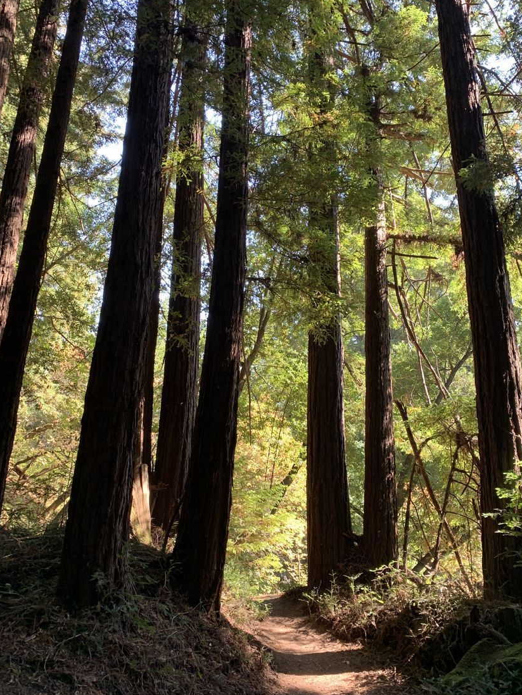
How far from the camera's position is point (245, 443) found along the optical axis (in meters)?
13.2

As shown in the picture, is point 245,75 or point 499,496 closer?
point 499,496

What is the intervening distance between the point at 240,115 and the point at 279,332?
18.3ft

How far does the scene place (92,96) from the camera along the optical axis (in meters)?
7.99

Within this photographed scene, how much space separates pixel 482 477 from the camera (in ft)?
18.4

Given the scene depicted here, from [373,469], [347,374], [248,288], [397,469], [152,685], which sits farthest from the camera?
[397,469]

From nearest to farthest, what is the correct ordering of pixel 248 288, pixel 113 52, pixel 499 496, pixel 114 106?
pixel 499 496, pixel 113 52, pixel 248 288, pixel 114 106

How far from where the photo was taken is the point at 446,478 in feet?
32.7

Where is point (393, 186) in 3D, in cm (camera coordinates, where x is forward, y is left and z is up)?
(991, -248, 302)

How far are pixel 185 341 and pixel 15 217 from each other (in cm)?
277

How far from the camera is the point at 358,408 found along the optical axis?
15.5 metres

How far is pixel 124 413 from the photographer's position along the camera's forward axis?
4.55 metres

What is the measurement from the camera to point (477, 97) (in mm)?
6416

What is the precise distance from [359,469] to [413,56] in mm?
13038

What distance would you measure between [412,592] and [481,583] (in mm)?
868

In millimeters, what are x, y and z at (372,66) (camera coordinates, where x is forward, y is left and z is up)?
(8890, -1882, 4724)

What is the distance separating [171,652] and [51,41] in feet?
24.0

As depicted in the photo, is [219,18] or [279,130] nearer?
[219,18]

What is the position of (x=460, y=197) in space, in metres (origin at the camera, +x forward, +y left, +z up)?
(6.25, -2.36, 1.78)

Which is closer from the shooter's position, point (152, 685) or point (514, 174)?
point (152, 685)

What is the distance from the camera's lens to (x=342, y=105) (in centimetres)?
746

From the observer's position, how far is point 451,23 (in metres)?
6.60

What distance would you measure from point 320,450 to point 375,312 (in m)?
2.57
